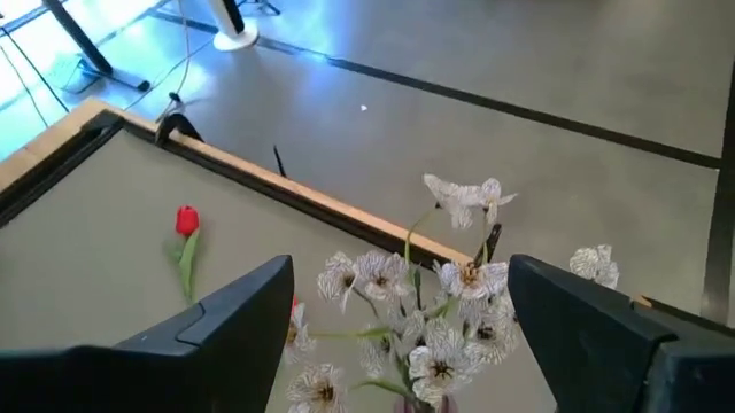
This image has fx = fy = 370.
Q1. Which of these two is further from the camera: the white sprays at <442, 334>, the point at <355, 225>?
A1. point at <355, 225>

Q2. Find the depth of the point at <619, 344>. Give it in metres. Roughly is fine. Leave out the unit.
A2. 0.07

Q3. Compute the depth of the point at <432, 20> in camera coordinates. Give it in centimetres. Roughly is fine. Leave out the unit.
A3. 252

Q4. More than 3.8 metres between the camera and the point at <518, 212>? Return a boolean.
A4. False

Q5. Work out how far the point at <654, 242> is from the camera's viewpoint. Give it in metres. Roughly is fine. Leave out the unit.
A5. 1.49

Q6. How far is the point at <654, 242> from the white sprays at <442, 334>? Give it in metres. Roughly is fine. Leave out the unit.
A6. 1.72

